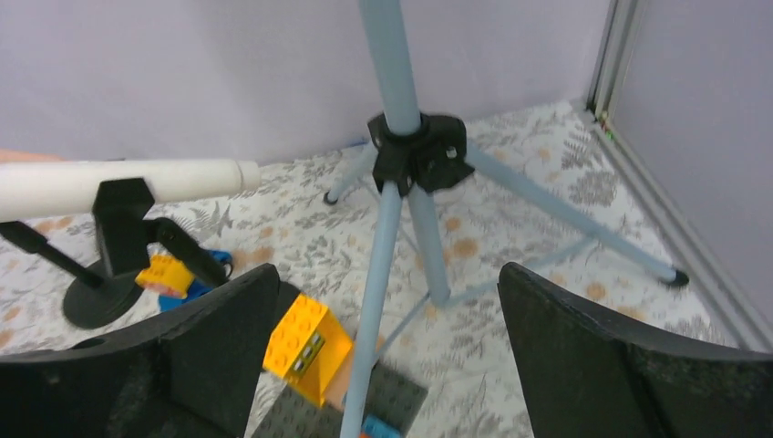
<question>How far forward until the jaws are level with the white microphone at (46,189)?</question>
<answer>approx. 8.2 cm</answer>
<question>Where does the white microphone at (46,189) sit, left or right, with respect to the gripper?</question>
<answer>left</answer>
